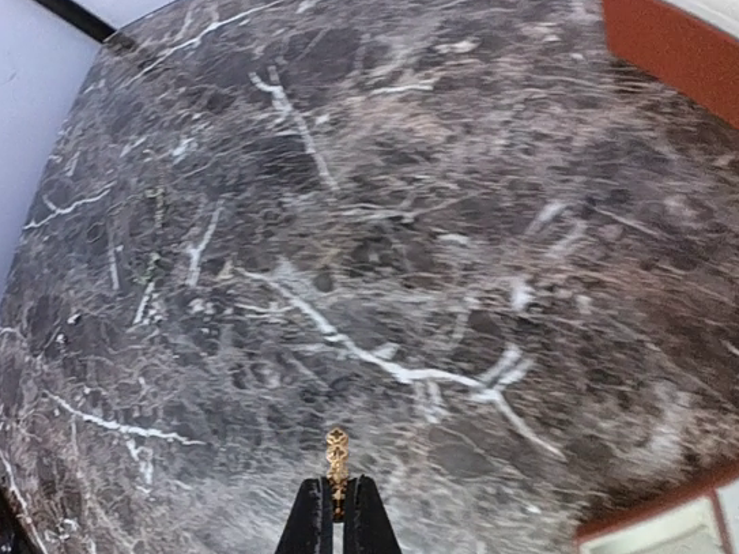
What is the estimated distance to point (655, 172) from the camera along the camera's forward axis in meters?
0.196

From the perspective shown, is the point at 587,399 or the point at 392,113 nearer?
the point at 587,399

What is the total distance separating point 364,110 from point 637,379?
227 millimetres

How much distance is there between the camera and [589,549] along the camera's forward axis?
15.0 cm

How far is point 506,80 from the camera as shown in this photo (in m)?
0.248

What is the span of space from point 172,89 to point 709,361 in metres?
0.507

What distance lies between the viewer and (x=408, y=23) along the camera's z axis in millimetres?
297

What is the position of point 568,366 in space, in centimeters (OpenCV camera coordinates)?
(9.0, 4.1, 19.6)

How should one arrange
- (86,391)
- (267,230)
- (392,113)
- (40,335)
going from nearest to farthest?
(392,113)
(267,230)
(86,391)
(40,335)

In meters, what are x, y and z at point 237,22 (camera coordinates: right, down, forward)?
(-0.131, -0.259, 0.412)

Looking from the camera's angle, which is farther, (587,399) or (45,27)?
(45,27)

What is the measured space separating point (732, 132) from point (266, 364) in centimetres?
29.2

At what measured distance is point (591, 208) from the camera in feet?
0.684

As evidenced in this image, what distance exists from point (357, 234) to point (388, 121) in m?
0.076

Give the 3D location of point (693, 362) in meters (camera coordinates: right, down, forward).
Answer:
(0.141, 0.038, 0.168)

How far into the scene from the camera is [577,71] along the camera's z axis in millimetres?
227

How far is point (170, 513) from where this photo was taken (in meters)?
0.282

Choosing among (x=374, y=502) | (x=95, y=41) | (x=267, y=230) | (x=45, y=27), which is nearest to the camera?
(x=374, y=502)

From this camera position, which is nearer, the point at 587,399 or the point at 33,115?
the point at 587,399

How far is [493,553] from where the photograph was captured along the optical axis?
0.186 metres

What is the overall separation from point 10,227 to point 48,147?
150 millimetres

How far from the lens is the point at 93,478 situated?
0.336m

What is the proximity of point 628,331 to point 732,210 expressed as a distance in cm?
7.9
